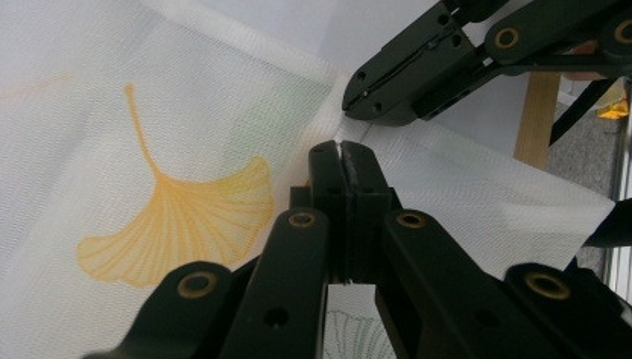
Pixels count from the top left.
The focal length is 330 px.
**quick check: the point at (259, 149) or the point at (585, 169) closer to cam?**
point at (259, 149)

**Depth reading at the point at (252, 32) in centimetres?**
12.0

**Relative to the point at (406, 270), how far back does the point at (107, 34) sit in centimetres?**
5.6

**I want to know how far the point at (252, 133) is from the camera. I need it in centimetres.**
11.2

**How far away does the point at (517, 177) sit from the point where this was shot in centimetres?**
12.3

